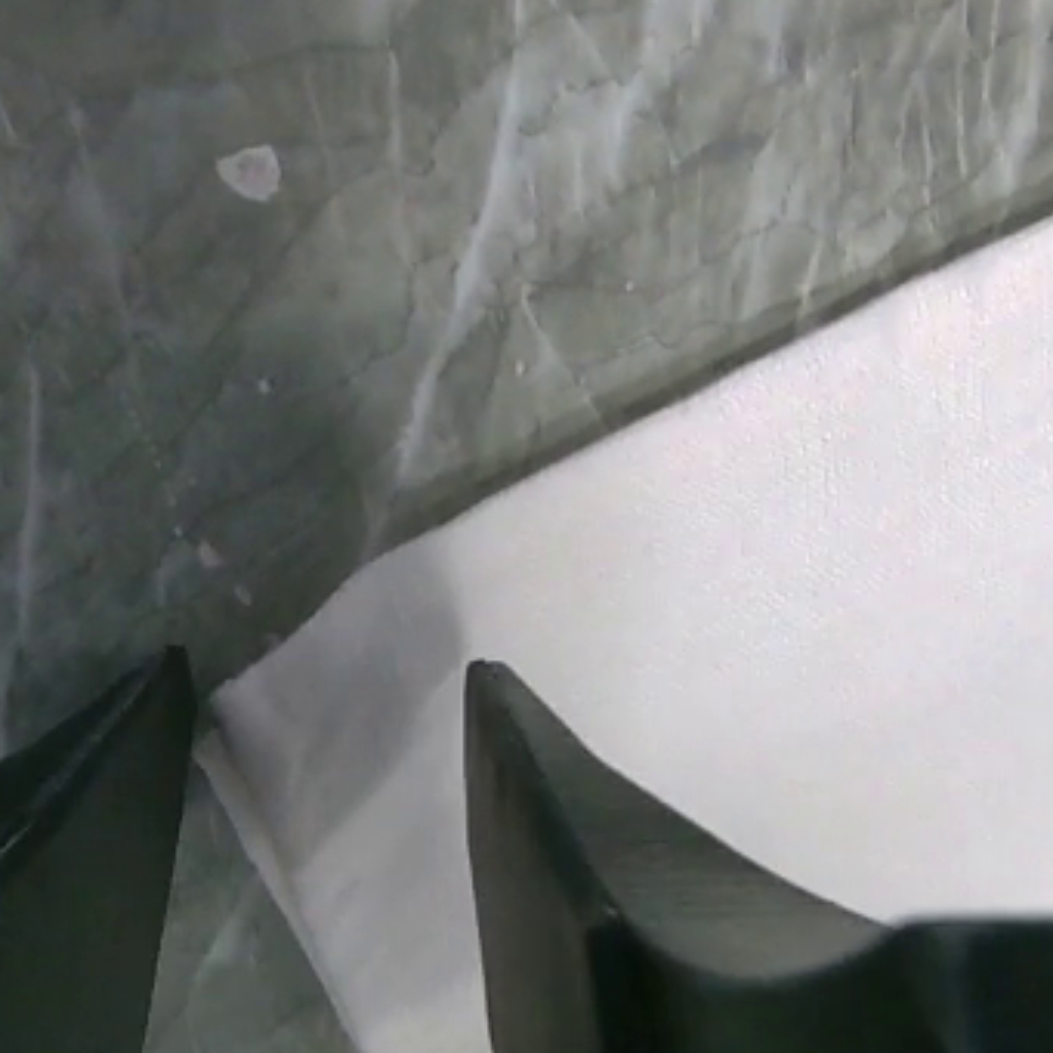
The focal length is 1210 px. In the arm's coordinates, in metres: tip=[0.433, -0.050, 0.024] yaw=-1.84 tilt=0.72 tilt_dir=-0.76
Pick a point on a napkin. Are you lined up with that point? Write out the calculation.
Napkin: at (931, 594)
Where the gripper would land if lowered vertically: (293, 653)
Offset right in the image ≈ 0.113 m
Offset up in the image ≈ -0.005 m (measured parallel to the ground, though from here the point appears above the landing spot)
Image right, in the arm's axes = (cos(yaw), sin(yaw)) = (cos(-1.84), sin(-1.84)) = (-0.266, -0.964)
Image up, in the arm's axes = (-sin(yaw), cos(yaw)) = (0.964, -0.266)
Move = offset right · image right + offset up · image up = 0.113 · (-0.266, -0.964) + (-0.005) · (0.964, -0.266) = (-0.035, -0.108) m
Target = tip + move = (0.433, -0.050) + (-0.035, -0.108) = (0.398, -0.158) m
Distance to move = √((-0.035)² + (-0.108)²) = 0.114 m
Lined up (within 0.02 m)? 0.114 ≥ 0.02, so no
